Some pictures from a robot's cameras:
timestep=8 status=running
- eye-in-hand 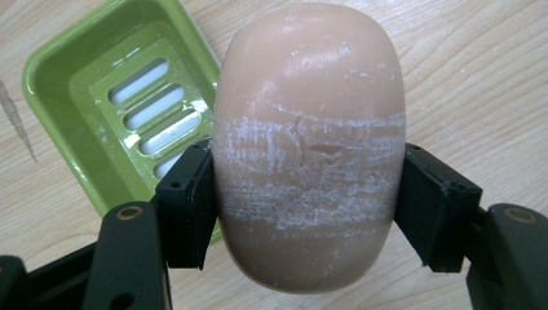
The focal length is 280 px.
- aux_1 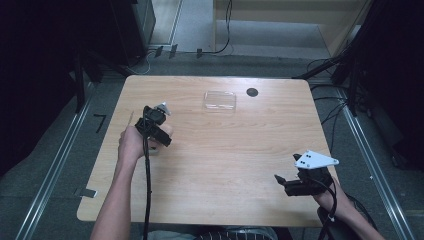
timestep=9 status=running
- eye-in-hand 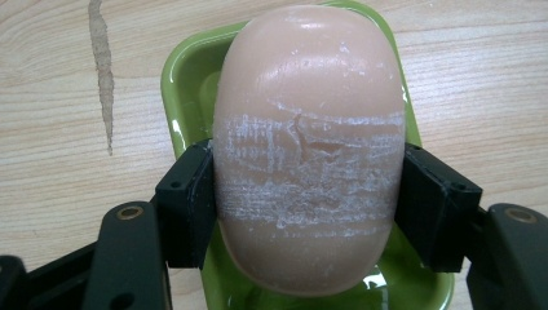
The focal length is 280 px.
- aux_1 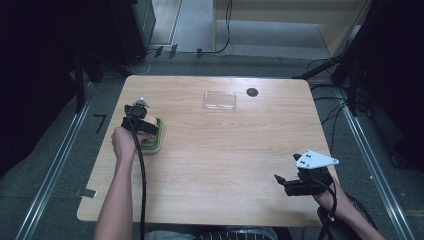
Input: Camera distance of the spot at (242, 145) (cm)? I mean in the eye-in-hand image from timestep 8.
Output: 7.1 cm
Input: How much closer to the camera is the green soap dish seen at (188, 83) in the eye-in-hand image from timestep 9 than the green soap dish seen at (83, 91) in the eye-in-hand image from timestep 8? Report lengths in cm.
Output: 4.8 cm
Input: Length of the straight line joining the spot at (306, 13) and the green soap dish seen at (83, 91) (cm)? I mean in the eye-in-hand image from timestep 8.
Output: 15.3 cm
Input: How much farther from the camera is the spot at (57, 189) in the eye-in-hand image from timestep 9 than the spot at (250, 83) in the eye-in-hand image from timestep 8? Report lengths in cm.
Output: 7.9 cm
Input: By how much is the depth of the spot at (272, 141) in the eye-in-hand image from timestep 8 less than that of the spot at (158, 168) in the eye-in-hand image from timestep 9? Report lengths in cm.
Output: 7.7 cm
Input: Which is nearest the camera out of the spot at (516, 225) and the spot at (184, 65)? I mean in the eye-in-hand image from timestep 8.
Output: the spot at (516, 225)
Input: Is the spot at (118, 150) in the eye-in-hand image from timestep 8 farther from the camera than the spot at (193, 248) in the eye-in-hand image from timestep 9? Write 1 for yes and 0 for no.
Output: 1
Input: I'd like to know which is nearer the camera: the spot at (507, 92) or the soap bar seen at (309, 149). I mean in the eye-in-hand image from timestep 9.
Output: the soap bar seen at (309, 149)
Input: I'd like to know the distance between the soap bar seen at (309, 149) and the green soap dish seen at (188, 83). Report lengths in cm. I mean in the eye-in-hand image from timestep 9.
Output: 7.2 cm
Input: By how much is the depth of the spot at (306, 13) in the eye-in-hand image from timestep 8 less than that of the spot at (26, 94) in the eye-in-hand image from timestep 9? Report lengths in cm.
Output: 8.0 cm
